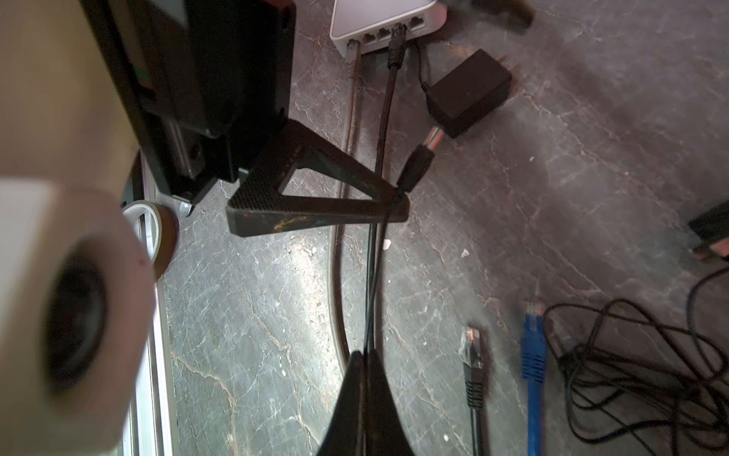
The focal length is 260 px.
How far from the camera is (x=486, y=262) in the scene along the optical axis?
0.180 meters

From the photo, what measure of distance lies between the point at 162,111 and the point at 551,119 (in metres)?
0.231

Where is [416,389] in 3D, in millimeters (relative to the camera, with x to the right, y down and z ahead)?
(39, 109, 177)

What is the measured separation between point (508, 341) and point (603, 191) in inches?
4.37

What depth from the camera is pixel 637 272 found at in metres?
0.154

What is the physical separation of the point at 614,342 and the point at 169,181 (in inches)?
9.60

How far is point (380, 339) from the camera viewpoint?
0.629ft

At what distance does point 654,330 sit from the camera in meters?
0.146

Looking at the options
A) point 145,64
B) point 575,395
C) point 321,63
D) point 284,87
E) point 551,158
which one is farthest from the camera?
point 321,63

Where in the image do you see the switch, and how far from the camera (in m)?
(386, 15), 0.217 m

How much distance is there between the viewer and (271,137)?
0.131 m

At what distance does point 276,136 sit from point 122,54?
67 millimetres

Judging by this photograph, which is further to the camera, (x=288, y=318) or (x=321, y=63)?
(x=321, y=63)

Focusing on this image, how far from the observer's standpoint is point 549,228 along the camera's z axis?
0.567ft

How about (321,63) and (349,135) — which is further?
(321,63)

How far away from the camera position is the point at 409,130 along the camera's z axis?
22.1cm

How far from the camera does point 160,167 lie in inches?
3.65

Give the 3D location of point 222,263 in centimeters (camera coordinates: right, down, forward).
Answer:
(-13.6, 3.9, 25.2)
